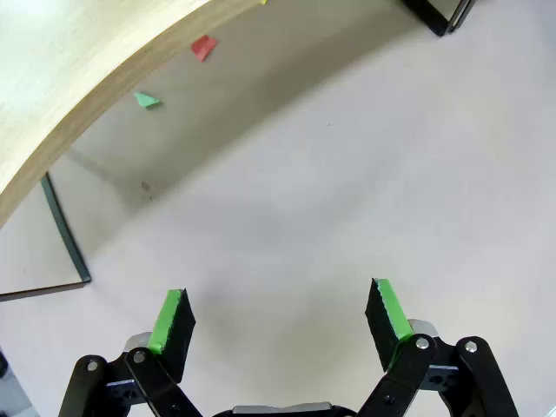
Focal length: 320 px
<question>Estimate the camera's range to the red scrap at (204, 45). Give it in cm.</question>
<answer>About 25.4 cm.</answer>
<question>Which of the two, the spot at pixel (449, 237) or the green scrap at (146, 99), is further from the camera?</question>
<answer>The green scrap at (146, 99).</answer>
<question>Report the depth value at the spot at pixel (88, 335). Give it in cm.</question>
<answer>About 25.1 cm.</answer>
<question>How far off is the red scrap at (204, 45) from the green scrap at (146, 99)? Give it in cm.</question>
<answer>About 7.2 cm.</answer>
<question>What's nearer the camera in this picture, the spot at pixel (180, 348) or the spot at pixel (480, 200)?</question>
<answer>The spot at pixel (180, 348).</answer>
